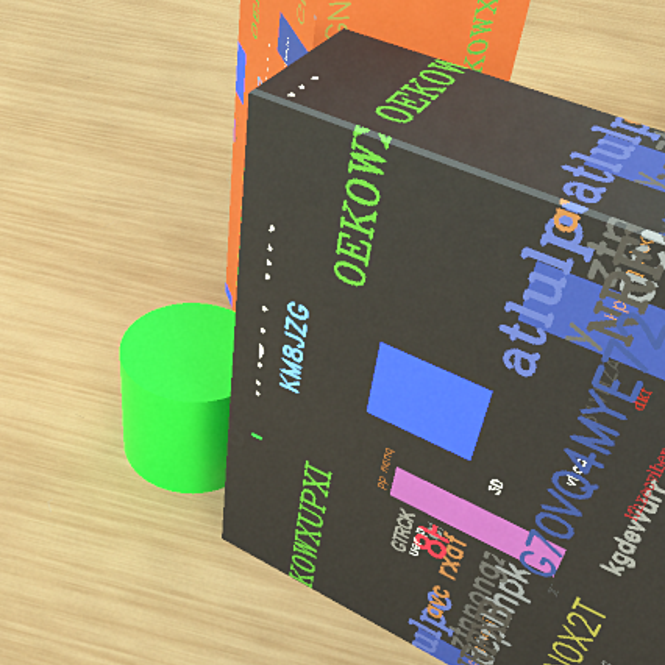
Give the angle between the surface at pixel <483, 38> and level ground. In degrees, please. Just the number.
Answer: 90
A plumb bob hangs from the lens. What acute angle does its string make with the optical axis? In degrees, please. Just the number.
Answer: 50
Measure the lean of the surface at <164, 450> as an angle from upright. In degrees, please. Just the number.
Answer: 0
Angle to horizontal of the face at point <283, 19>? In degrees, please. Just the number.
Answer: 90
